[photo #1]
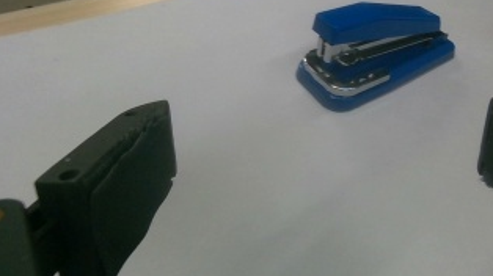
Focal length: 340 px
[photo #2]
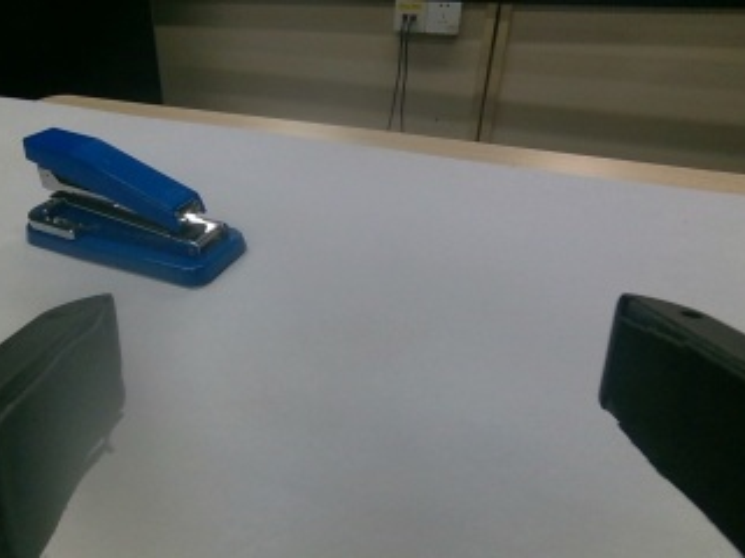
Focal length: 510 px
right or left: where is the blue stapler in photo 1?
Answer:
right
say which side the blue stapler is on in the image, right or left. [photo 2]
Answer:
left
